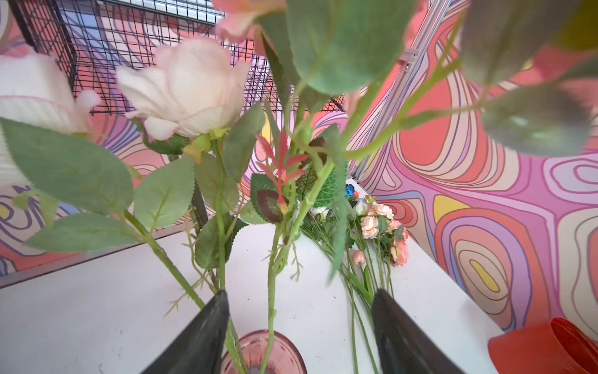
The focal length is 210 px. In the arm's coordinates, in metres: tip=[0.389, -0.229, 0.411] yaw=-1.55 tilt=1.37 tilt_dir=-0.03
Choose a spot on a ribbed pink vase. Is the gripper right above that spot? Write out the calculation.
Ribbed pink vase: at (285, 362)
Going straight down, the gripper lands: below the picture
Offset right in the picture ≈ 0.034 m
Offset up in the picture ≈ 0.026 m
Picture right, in the arm's axes = (cos(yaw), sin(yaw)) = (cos(-1.55), sin(-1.55)) = (0.021, -1.000)
Picture up, in the arm's axes = (-sin(yaw), cos(yaw)) = (1.000, 0.021)
Move = offset right · picture right + offset up · picture up = 0.034 · (0.021, -1.000) + 0.026 · (1.000, 0.021) = (0.027, -0.033) m
Target = tip + move = (0.389, -0.229) + (0.027, -0.033) = (0.416, -0.262) m
Length of the move = √(0.027² + (-0.033)²) = 0.043 m
Lined up (within 0.02 m)? 0.043 ≥ 0.02, so no
